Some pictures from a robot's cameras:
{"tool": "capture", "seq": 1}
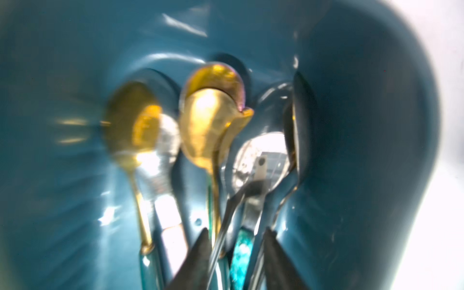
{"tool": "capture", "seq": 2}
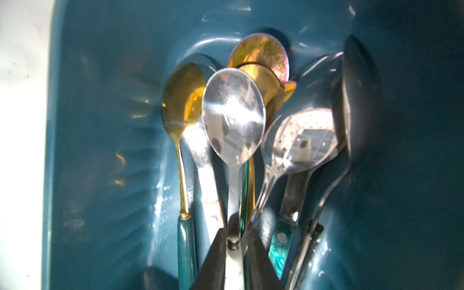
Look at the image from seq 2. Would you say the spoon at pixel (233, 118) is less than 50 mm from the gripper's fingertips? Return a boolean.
False
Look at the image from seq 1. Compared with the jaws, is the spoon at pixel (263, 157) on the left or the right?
right
